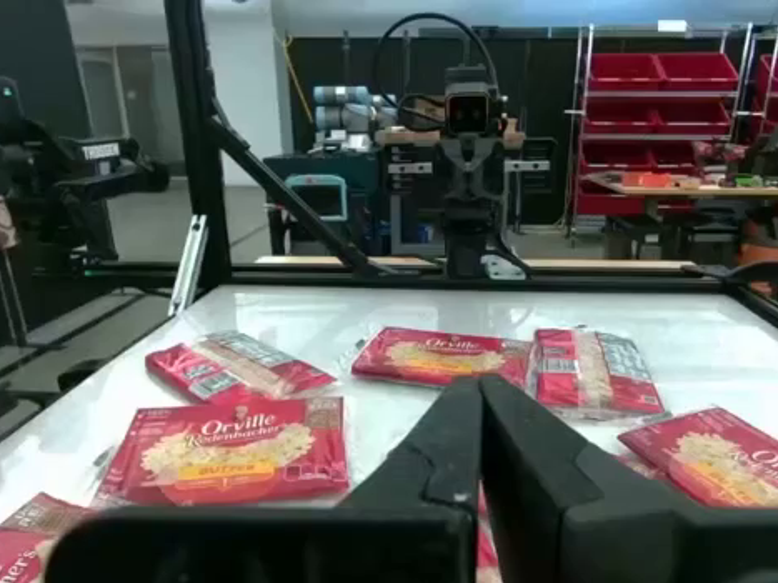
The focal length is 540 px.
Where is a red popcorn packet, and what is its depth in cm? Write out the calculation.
Location: (254, 452)
Endpoints: (113, 461), (344, 446)
Size in the image = √((344 − 113)² + (461 − 446)²) = 231 px
Physical size ≈ 15.5 cm
Depth = focal length × physical size ÷ size in the image = 540 × 15.5 ÷ 231 = 36.2 cm
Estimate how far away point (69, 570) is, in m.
0.036
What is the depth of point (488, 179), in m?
0.562
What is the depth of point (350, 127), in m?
2.903
